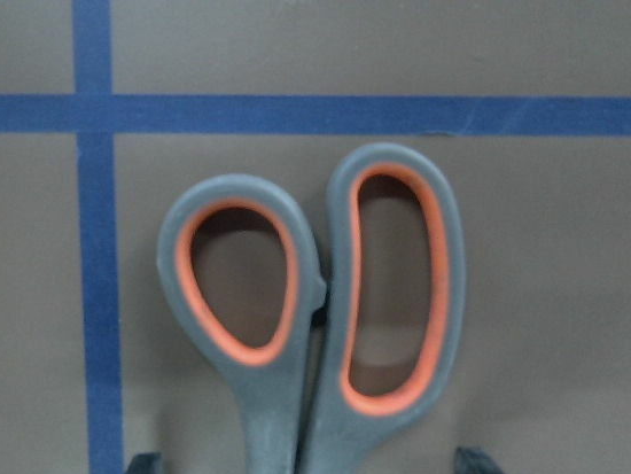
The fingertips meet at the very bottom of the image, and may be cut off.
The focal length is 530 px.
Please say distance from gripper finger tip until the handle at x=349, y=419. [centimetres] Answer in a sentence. From the fingertips, the distance to the handle at x=349, y=419 comes to 3.1 centimetres.
